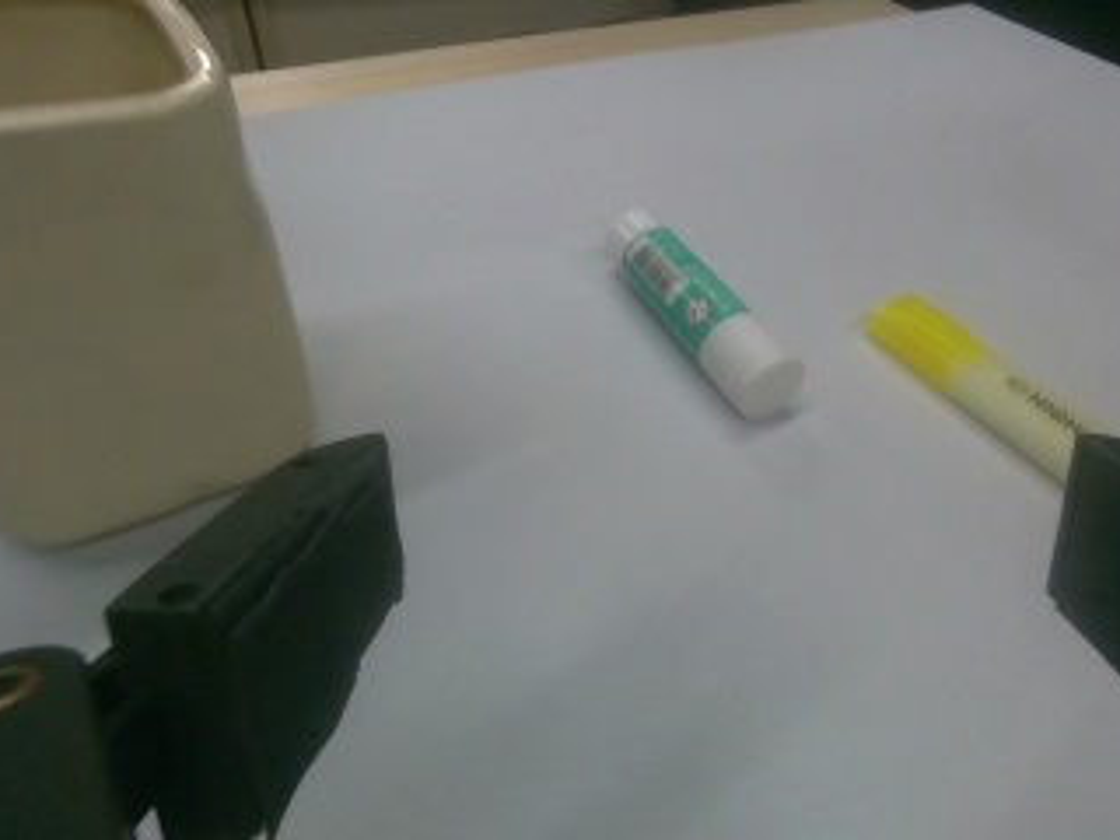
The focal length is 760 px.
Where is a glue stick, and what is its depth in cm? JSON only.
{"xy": [747, 365], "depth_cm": 24.3}
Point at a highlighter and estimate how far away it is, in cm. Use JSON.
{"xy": [918, 334], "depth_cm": 27.5}
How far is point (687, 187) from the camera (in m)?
0.356
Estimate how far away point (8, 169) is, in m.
0.132
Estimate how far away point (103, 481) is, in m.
0.183
